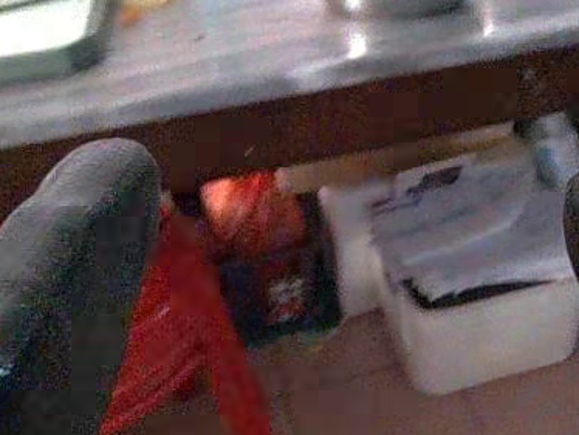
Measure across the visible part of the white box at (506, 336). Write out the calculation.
Actual size ~ 32.8 cm
Endpoints: (387, 320), (574, 346)
Apparent size = sqrt((574 - 387)**2 + (346 - 320)**2) = 189 px
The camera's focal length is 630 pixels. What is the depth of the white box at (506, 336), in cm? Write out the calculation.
Distance from the camera = focal length * actual size / apparent size = 630 * 32.8 / 189 = 109.3 cm
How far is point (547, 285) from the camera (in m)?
0.95
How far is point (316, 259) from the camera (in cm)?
115.4
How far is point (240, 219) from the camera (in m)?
1.06
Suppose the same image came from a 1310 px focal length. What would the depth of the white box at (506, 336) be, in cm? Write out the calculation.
Distance from the camera = focal length * actual size / apparent size = 1310 * 32.8 / 189 = 227.3 cm
